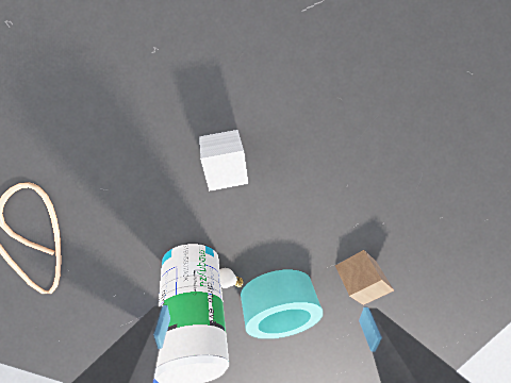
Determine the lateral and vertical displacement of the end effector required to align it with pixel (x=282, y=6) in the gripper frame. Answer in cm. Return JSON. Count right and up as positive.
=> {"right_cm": 1, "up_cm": 13}
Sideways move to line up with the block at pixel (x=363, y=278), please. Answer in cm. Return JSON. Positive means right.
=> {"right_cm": 15}
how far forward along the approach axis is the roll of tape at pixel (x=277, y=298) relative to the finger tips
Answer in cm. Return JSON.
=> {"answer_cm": 14}
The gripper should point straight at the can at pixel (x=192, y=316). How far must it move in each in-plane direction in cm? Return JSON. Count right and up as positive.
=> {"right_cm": -6, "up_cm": -11}
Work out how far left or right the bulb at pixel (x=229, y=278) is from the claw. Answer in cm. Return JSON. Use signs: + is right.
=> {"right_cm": -3}
